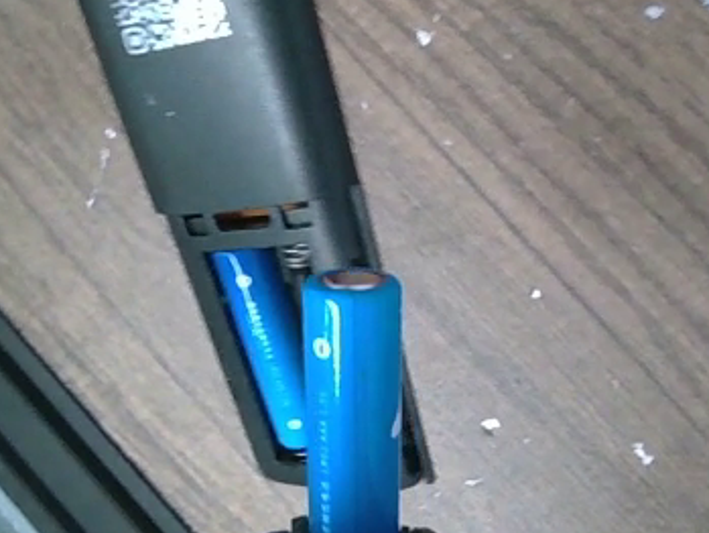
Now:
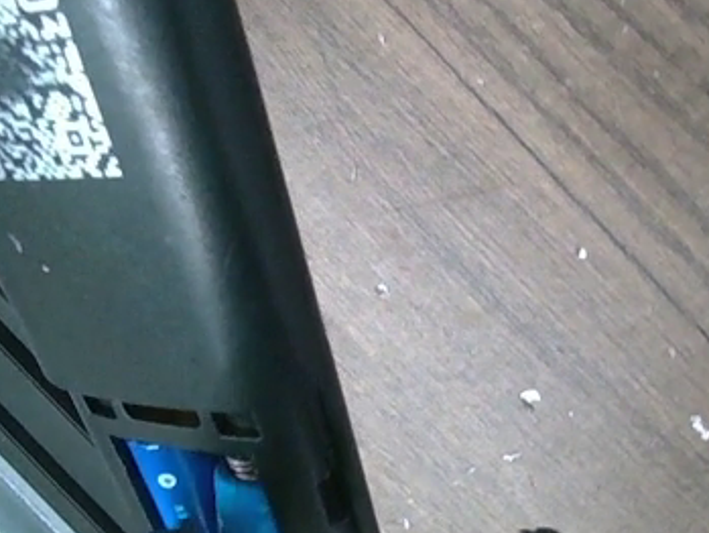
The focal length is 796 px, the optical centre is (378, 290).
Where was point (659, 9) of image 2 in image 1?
[598, 86]
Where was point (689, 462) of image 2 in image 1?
[633, 486]
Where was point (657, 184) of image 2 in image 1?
[599, 233]
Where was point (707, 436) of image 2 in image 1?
[648, 461]
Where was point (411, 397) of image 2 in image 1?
hidden
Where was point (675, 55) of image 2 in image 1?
[612, 124]
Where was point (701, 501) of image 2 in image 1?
[645, 523]
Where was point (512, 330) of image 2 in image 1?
[475, 363]
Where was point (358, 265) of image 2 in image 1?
hidden
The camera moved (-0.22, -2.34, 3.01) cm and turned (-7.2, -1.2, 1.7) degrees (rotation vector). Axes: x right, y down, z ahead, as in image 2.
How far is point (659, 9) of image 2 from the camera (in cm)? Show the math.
Same point in image 1: (598, 86)
Lens distortion: small
With the camera's turn undone = (598, 86) rotated by (7.2, 1.2, -1.7) degrees = (618, -34)
Disparity in y = -34 - 9 = -43 px
Pixels from centre = -34 - 290 = -324 px
Depth = (focal length * move down - pixels from centre * move ahead) / disparity = (796 * (-2.34) - (-324) * 3.01) / (-43) = (-1862.64 - (-975.24)) / (-43) = -887.4 / (-43) = 20.6 cm
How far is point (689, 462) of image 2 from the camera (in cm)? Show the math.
Same point in image 1: (633, 486)
Lens distortion: small
With the camera's turn undone = (633, 486) rotated by (7.2, 1.2, -1.7) degrees = (650, 376)
Disparity in y = 376 - 462 = -86 px
Pixels from centre = 376 - 290 = 86 px
Depth = (focal length * move down - pixels from centre * move ahead) / disparity = (796 * (-2.34) - 86 * 3.01) / (-86) = (-1862.64 - 258.86) / (-86) = -2121.5 / (-86) = 24.7 cm
